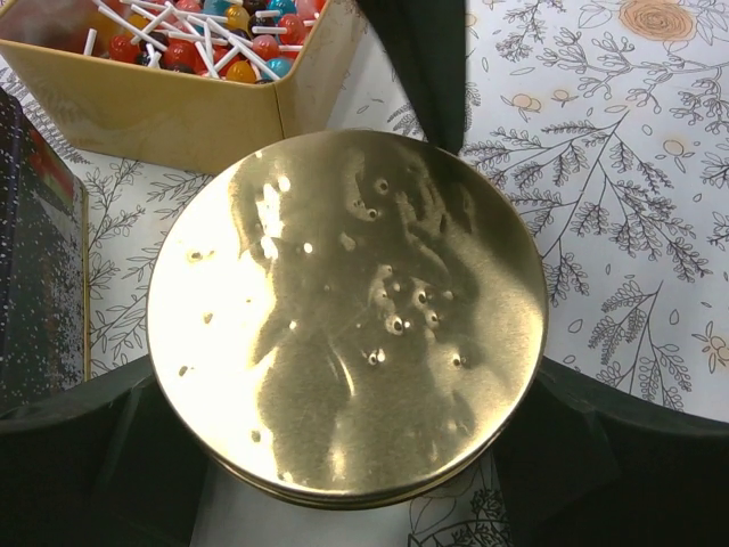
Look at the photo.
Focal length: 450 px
Q1. Teleop here, how wide is the round gold lid so I can set the jaws?
A1. Maybe 7.8 cm.

Q2. When you look at this photo, can you tell me which of the two, the round gold lid or the leaf-printed tablecloth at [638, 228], is positioned farther away from the camera that took it?
A2. The leaf-printed tablecloth is the farther one.

